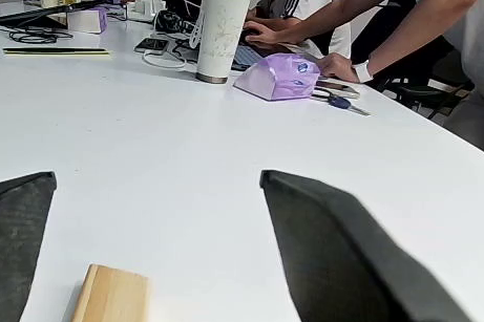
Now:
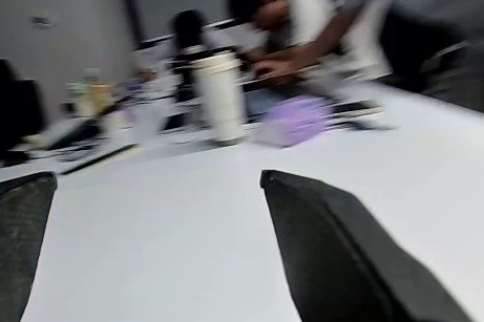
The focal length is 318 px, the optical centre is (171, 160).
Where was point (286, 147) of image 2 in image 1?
[267, 101]
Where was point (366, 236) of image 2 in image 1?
on the gripper
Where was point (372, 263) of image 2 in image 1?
on the gripper
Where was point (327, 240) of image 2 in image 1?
on the gripper
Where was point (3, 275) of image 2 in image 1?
on the gripper
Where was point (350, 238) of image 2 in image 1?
on the gripper
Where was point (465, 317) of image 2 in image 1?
on the gripper
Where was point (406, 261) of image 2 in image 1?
on the gripper
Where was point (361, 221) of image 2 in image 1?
on the gripper
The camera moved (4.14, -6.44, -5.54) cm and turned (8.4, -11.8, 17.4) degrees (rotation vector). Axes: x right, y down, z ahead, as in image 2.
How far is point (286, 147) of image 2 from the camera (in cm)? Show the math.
Match in image 1: (267, 101)
Lens distortion: small
With the camera's turn undone = (267, 101) rotated by (-8.4, 11.8, -17.4) degrees = (323, 107)
Shift in y = 107 − 147 = -40 px
Pixels from centre = 107 − 160 = -53 px
Depth = (focal length × move down − pixels from centre × move ahead) ÷ shift = (318 × (-6.44) − (-53) × (-5.54)) ÷ (-40) = (-2047.92 − 293.62) ÷ (-40) = -2341.54 ÷ (-40) = 58.5 cm
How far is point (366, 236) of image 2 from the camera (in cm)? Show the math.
Match in image 1: it moves with the camera, so can't triangulate
Estimated depth ≈ 6.0 cm
